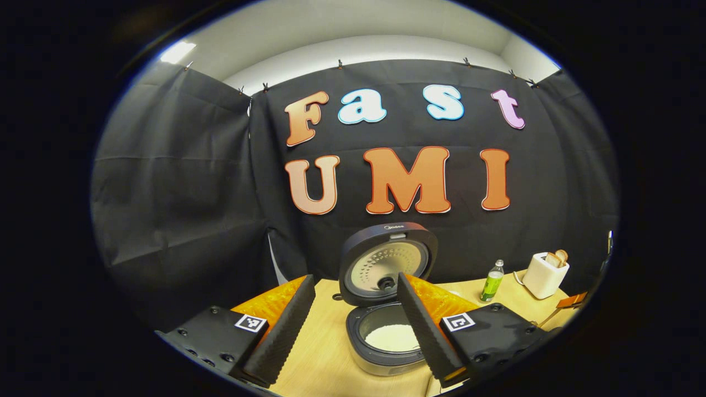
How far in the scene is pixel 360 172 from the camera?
30.16 inches

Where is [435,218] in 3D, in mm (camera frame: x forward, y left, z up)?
(694, -350, -96)

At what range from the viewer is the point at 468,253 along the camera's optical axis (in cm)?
65.7

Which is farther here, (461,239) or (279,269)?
(279,269)

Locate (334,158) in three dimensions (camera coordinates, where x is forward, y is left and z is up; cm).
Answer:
(79.3, 8.4, 21.0)

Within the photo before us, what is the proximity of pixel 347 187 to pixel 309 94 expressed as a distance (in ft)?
2.137

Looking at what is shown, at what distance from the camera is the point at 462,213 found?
0.662 meters

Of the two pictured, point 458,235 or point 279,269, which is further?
point 279,269

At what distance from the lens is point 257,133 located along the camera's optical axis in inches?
36.42

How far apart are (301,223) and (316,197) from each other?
211 mm

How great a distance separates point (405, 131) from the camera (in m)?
0.702

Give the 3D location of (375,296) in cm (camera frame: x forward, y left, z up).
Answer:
(37.0, -5.4, -27.1)

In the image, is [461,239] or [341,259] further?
[461,239]

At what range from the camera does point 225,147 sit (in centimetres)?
75.5

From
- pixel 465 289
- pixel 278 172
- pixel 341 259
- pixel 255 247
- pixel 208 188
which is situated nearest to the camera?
pixel 341 259

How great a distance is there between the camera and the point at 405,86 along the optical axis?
684 mm

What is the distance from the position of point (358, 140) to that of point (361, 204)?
332 mm

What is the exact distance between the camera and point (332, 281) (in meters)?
0.818

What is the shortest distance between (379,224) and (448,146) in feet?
1.640

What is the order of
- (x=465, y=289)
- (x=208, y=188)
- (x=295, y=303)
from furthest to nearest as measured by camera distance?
(x=208, y=188) → (x=465, y=289) → (x=295, y=303)

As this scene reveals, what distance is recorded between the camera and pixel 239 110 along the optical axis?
0.845 m

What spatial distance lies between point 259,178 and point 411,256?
93.3cm

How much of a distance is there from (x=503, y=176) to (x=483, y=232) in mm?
312
